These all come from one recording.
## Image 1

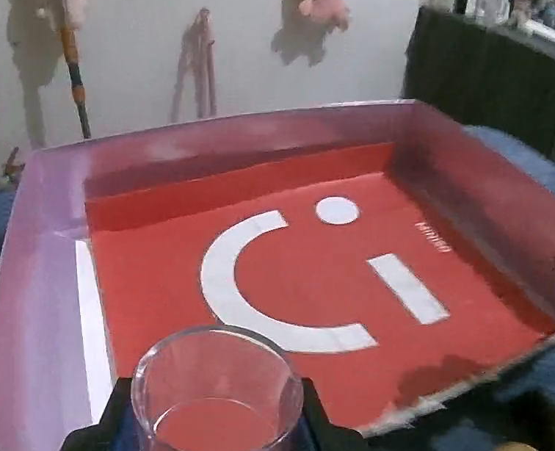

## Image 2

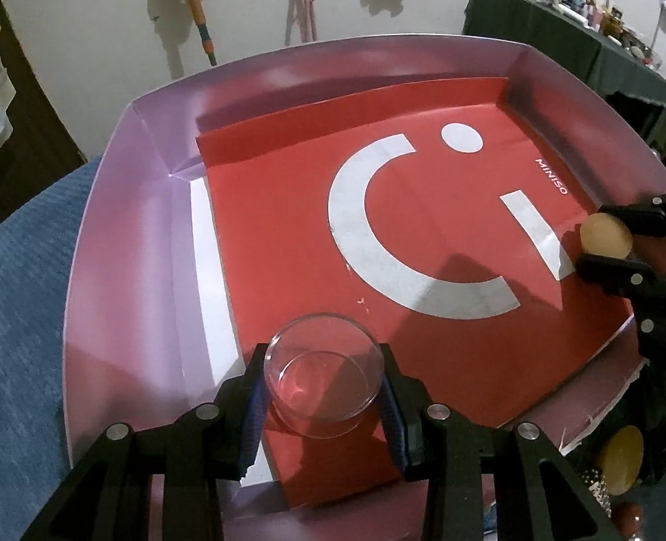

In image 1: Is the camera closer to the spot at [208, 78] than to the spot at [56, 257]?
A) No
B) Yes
A)
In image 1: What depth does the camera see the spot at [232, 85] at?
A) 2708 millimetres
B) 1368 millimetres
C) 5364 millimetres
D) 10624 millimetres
B)
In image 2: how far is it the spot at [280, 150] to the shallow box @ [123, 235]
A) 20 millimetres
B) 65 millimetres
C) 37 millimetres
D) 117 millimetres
D)
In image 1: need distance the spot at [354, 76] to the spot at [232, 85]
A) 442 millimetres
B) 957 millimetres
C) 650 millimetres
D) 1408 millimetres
A)
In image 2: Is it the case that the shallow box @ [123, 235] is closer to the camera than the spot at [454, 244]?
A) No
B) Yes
B)
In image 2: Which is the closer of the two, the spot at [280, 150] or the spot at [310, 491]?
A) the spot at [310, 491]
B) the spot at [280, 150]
A)
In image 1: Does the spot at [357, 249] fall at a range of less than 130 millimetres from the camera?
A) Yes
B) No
B)
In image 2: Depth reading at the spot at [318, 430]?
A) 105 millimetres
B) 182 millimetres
A)
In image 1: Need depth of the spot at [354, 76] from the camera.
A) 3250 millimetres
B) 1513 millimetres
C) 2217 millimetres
B)
